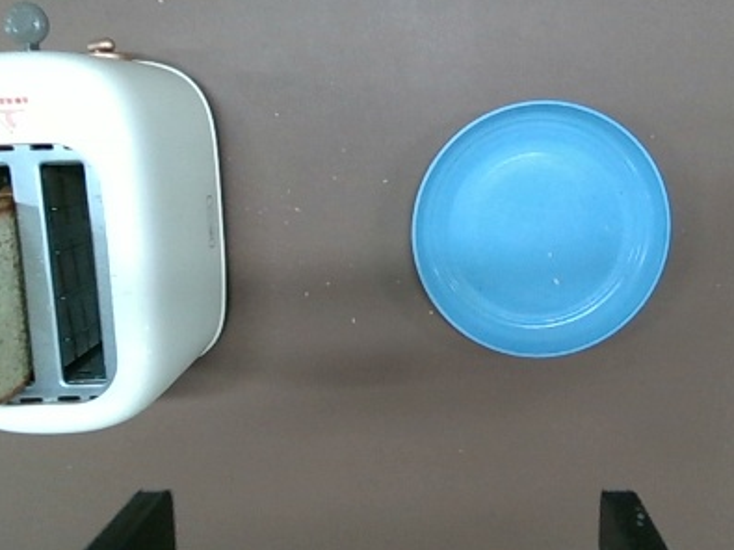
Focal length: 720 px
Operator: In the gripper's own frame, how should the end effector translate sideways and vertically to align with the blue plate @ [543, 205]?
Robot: Right by 94 millimeters, then up by 49 millimeters.
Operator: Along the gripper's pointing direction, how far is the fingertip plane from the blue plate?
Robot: ~406 millimeters.
